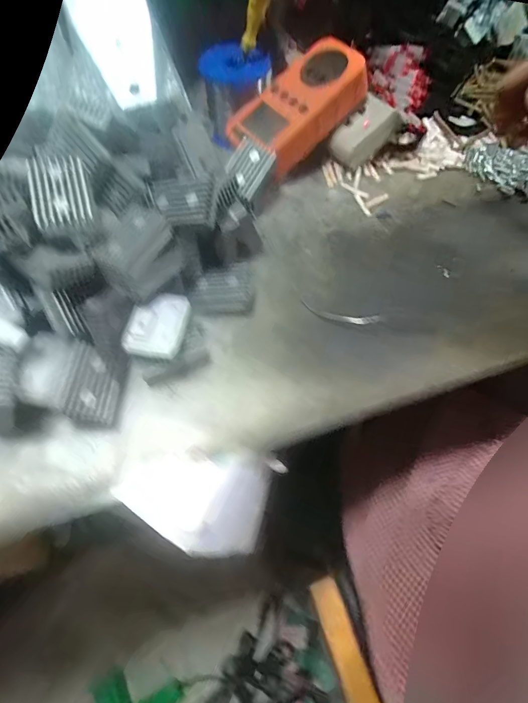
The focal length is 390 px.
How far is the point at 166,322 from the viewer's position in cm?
25.0

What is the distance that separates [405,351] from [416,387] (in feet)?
0.09

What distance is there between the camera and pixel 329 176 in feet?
1.21

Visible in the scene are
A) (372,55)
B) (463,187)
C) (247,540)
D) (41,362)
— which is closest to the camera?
(41,362)

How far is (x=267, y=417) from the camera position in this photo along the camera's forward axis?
251mm

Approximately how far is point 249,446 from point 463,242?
9.85 inches

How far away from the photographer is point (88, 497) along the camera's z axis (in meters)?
0.23

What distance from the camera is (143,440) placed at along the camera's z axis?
23.8cm

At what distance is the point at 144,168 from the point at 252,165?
0.305 feet

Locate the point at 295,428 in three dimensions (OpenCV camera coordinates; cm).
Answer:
(2.0, 5.0, 24.9)

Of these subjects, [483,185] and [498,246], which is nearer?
[498,246]

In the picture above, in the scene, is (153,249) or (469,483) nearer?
(153,249)

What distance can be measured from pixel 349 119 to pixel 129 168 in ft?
0.70

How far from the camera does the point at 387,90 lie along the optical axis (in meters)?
0.39

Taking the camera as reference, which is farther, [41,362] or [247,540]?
[247,540]

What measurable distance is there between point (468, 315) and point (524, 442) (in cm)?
10.1

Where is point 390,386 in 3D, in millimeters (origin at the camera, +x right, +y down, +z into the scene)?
(86, 24, 264)

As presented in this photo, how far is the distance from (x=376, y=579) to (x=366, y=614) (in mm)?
35

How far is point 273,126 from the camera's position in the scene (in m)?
0.34

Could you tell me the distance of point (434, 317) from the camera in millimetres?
292

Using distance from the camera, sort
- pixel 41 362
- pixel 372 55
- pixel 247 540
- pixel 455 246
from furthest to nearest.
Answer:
pixel 372 55
pixel 455 246
pixel 247 540
pixel 41 362

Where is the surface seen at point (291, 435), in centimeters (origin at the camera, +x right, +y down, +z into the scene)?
(1.8, 5.4, 24.9)

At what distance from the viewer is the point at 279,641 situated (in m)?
0.83
